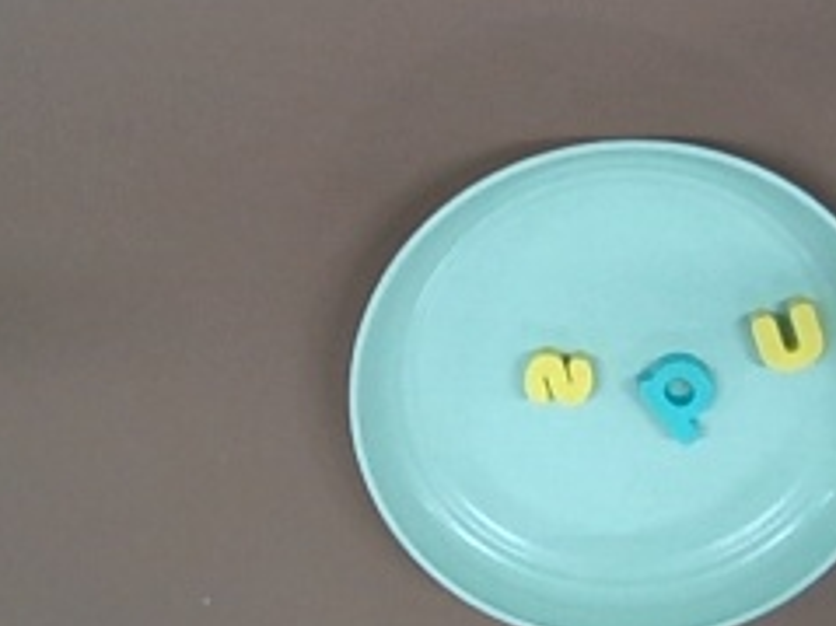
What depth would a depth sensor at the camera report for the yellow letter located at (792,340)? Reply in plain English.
I'd estimate 0.489 m.
